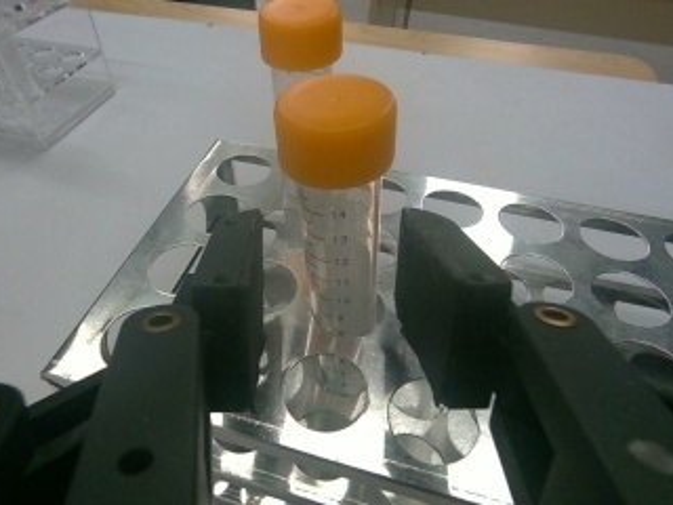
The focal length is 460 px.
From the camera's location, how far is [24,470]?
5.1 cm

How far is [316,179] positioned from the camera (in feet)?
0.25

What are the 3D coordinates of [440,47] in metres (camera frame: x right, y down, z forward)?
(0.101, -0.201, 0.456)

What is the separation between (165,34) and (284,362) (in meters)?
0.41

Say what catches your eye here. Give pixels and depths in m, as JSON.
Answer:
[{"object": "metal rack", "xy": [589, 264], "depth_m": 0.132}, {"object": "orange-capped tube", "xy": [337, 211], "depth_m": 0.077}]

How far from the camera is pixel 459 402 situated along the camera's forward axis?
81 mm

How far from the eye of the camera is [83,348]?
0.10m

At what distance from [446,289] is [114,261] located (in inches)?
7.51

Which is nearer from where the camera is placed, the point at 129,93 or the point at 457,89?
the point at 129,93

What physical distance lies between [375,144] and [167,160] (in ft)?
0.78

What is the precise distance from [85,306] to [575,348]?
0.20m

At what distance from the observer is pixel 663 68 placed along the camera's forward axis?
1986 mm

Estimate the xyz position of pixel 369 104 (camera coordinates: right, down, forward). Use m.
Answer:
(0.005, -0.024, 0.074)

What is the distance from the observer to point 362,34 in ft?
1.55

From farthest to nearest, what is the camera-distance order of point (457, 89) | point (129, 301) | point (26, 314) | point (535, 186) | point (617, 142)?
point (457, 89) > point (617, 142) > point (535, 186) > point (26, 314) > point (129, 301)

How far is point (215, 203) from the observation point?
144 mm

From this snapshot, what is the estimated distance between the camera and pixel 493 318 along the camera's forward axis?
0.07m

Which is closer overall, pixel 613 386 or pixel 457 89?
pixel 613 386
